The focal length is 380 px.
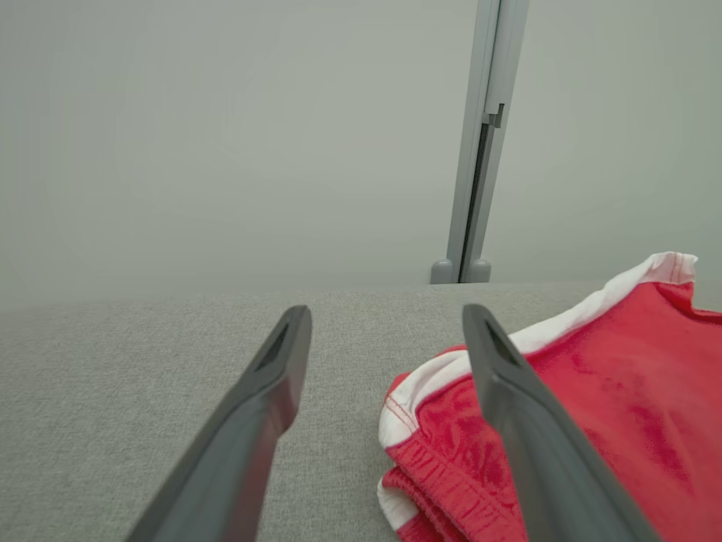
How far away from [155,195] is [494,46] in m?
0.558

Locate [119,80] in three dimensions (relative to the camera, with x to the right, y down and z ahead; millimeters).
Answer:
(-327, -258, 547)

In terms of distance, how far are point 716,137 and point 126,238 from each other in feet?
3.319

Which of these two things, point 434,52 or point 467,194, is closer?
point 434,52

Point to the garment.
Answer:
(636, 427)

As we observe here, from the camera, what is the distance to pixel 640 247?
0.695 m

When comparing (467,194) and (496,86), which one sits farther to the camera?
(467,194)

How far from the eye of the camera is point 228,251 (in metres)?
0.674

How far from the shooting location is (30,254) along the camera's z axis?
2.164 ft

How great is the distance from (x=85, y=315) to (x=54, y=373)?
0.090 m

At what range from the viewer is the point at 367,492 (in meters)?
0.173

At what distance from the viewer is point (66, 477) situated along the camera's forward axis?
7.45 inches

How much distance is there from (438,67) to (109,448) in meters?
0.574

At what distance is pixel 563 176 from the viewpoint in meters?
0.627

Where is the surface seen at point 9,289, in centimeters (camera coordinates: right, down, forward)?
(-60.6, 3.3, 68.9)

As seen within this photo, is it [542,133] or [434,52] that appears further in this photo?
[542,133]

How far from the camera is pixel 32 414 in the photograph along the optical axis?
0.752 ft

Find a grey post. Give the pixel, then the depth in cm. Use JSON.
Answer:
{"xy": [477, 139], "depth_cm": 60.5}

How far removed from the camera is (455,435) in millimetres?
158
